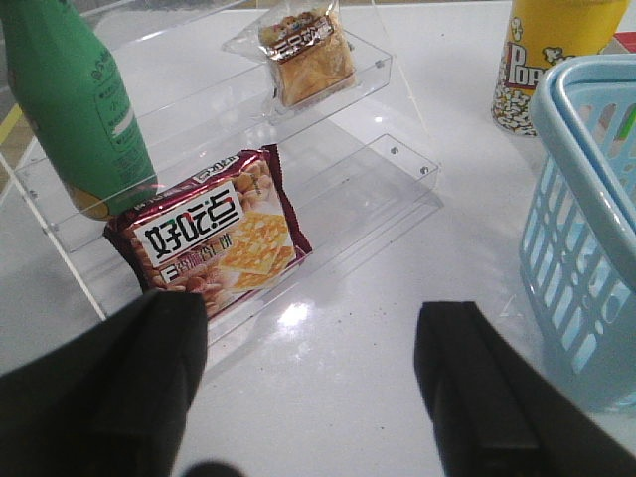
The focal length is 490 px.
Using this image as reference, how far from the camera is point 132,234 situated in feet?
1.123

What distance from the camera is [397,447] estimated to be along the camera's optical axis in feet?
1.175

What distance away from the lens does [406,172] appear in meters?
0.557

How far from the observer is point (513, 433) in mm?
72

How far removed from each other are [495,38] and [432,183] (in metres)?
0.344

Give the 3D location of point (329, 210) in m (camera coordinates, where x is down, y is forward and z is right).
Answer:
(-0.007, 0.521, 0.011)

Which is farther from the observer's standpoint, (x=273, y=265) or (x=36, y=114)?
(x=273, y=265)

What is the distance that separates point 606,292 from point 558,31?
29.8cm

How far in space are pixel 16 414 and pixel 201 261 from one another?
0.315 metres

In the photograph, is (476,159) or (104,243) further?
(476,159)

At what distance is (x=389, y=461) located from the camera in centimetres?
35.2

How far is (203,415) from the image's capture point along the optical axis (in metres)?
0.378

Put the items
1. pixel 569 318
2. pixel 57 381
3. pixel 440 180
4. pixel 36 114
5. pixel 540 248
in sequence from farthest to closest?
pixel 440 180
pixel 540 248
pixel 569 318
pixel 36 114
pixel 57 381

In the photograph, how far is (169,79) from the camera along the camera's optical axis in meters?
0.704

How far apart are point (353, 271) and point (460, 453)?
386mm

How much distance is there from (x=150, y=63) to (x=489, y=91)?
0.492 m

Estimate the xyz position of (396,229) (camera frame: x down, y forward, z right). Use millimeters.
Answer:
(13, 500, 79)

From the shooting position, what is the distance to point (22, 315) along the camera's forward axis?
0.442m

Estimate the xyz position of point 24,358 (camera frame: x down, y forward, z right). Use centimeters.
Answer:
(11.9, 41.4, -24.8)

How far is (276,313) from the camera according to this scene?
0.436m

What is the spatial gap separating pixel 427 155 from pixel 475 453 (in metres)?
0.526

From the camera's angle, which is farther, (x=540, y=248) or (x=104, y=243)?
(x=104, y=243)

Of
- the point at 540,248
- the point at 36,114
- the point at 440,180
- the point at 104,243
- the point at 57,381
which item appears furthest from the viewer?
the point at 440,180
